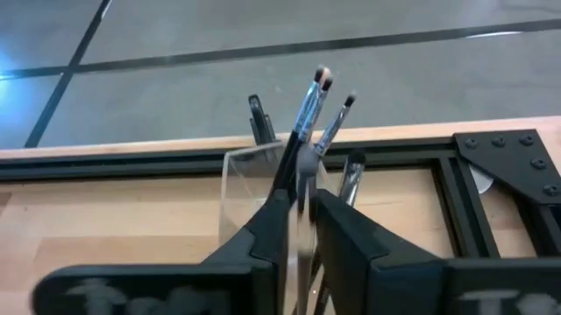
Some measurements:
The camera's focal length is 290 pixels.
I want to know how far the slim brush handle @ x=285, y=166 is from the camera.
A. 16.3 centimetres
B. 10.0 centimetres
A

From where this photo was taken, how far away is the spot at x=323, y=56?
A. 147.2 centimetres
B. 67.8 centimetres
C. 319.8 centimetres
A

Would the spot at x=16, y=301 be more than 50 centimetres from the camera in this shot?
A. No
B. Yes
A

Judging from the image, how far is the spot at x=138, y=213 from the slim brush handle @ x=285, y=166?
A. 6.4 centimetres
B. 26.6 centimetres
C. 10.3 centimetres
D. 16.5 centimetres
D

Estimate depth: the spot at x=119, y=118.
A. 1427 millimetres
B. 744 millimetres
A

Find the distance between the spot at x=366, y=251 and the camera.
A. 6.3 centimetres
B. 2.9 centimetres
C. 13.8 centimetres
A

